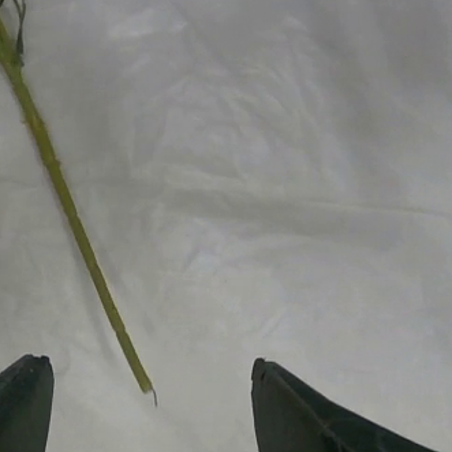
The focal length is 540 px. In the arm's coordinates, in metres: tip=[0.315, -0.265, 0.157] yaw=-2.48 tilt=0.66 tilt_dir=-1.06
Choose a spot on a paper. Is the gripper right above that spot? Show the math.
Paper: pixel (320, 183)
Where the gripper would land: (123, 277)
Gap right in the picture ≈ 0.102 m
Gap up in the picture ≈ 0.046 m
Picture right, in the arm's axes = (cos(yaw), sin(yaw)) = (cos(-2.48), sin(-2.48)) = (-0.789, -0.614)
Picture up, in the arm's axes = (-sin(yaw), cos(yaw)) = (0.614, -0.789)
Move = gap right × picture right + gap up × picture up = 0.102 × (-0.789, -0.614) + 0.046 × (0.614, -0.789) = (-0.052, -0.099) m
New position = tip + move = (0.315, -0.265) + (-0.052, -0.099) = (0.263, -0.364) m
Distance to move = √((-0.052)² + (-0.099)²) = 0.112 m
Lined up (within 0.02 m)? 0.112 ≥ 0.02, so no
